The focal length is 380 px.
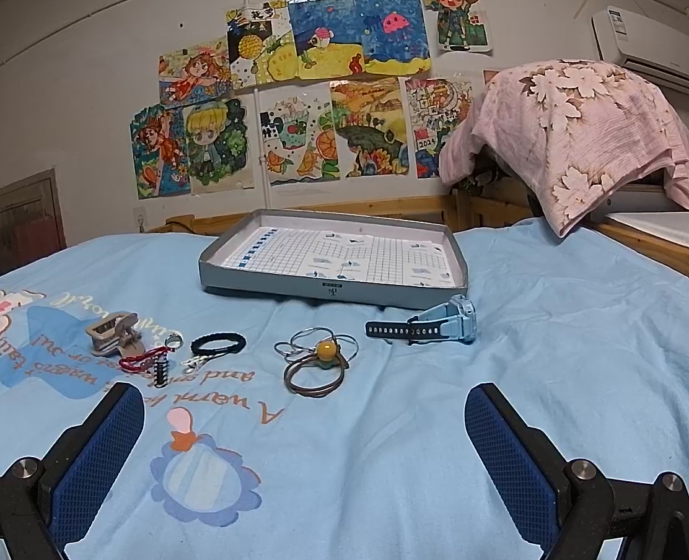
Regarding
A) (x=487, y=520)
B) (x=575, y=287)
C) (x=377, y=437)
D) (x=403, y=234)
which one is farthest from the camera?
(x=403, y=234)

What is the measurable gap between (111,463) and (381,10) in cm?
155.0

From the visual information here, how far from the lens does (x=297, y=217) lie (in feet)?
2.281

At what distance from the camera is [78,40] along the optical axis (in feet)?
3.841

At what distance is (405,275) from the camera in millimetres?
544

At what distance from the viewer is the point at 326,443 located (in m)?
0.243

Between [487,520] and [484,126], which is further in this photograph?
[484,126]

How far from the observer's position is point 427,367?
0.310 meters

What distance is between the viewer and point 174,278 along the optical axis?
51.1cm

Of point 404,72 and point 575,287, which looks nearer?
point 575,287

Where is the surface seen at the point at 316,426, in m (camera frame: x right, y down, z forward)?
(-0.018, 0.105, 0.259)

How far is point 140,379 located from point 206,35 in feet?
4.670

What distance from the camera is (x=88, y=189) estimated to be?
1.371 meters

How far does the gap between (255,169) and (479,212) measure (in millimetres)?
819

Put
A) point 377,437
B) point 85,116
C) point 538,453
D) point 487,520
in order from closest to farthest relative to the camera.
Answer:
1. point 538,453
2. point 487,520
3. point 377,437
4. point 85,116

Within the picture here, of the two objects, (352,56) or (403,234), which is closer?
(403,234)

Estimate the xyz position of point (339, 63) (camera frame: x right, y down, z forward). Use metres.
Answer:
(-0.001, -0.794, 1.245)

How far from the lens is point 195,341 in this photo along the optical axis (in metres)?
0.386

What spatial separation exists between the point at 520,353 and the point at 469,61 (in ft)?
4.406

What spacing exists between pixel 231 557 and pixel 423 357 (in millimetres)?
233

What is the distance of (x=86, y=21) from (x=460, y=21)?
1.638m

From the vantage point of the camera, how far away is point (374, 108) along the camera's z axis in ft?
4.241

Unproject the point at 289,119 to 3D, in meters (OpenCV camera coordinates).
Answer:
(-0.191, -0.590, 1.305)
